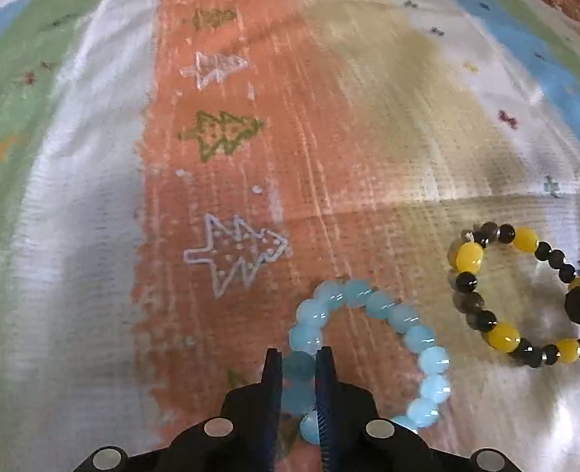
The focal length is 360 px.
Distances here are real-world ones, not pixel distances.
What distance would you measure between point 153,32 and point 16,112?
114 millimetres

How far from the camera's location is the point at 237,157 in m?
0.169

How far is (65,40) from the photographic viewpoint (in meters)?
0.223

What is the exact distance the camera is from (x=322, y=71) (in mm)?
209

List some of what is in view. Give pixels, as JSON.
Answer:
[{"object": "light blue bead bracelet", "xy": [426, 362]}]

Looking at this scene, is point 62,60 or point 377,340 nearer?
point 377,340

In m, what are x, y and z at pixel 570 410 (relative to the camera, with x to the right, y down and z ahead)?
(0.134, 0.078, 0.117)

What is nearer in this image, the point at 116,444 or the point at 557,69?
the point at 116,444

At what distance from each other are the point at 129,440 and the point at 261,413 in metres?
0.060

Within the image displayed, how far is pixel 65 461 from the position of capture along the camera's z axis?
0.092 meters

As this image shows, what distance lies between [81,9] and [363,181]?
0.316 metres

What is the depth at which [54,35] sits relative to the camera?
228 mm

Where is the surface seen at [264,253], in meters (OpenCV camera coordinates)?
(-0.010, 0.007, 0.145)

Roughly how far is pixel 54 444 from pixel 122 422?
32 mm

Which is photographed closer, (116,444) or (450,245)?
(116,444)

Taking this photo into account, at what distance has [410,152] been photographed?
179 mm

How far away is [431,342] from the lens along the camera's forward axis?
130 mm

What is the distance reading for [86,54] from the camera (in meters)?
0.211
